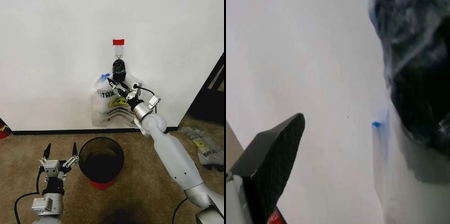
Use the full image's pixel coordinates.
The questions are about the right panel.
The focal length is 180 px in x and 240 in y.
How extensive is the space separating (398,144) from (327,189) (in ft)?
0.785

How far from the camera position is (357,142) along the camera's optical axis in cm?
23.6

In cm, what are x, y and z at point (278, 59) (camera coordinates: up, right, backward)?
(6.4, -9.6, -30.6)

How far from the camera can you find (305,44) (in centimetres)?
24.2

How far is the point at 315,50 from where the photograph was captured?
232mm

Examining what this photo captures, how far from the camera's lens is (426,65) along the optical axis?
0.096 meters

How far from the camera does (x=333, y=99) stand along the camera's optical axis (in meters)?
0.242

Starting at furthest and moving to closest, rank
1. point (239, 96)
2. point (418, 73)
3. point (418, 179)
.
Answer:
point (239, 96)
point (418, 179)
point (418, 73)

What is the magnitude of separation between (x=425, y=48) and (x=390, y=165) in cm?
10.3

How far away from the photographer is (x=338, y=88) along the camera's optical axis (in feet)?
0.745

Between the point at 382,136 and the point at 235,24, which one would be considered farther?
the point at 235,24

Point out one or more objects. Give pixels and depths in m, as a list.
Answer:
- knot [431,76]: 0.096 m

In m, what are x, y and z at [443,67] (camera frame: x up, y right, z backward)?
(0.018, 0.058, -0.092)

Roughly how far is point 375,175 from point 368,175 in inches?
0.62

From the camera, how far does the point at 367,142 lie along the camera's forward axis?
222mm

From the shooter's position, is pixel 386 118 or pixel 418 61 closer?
pixel 418 61

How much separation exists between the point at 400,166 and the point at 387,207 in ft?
0.203

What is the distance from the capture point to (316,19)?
212 mm
